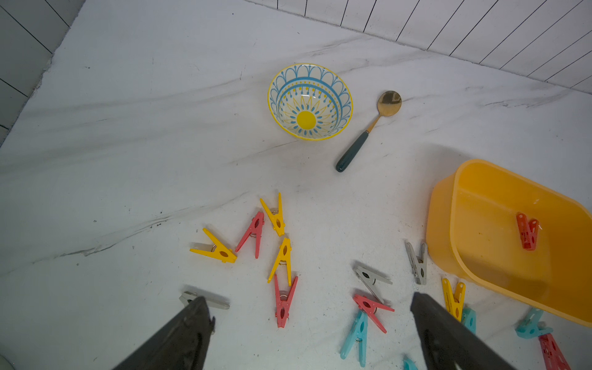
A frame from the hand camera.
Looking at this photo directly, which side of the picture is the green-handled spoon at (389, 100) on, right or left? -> right
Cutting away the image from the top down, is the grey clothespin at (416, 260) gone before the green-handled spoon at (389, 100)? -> no
